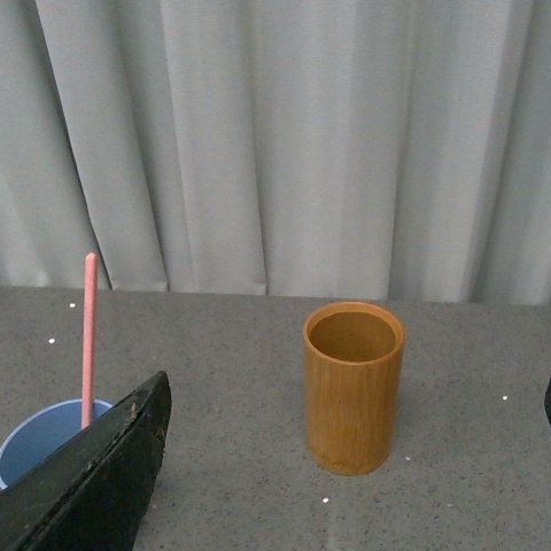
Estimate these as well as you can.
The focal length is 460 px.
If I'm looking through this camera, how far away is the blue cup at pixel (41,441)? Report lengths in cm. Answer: About 32.2 cm
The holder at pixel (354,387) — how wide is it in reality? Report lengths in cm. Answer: About 7.4 cm
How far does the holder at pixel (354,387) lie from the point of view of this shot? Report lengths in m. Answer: About 0.341 m
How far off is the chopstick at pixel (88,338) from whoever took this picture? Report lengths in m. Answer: About 0.277 m
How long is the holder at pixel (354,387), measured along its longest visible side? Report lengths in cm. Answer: About 15.1 cm
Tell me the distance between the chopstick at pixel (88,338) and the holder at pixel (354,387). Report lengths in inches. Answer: About 7.3 in
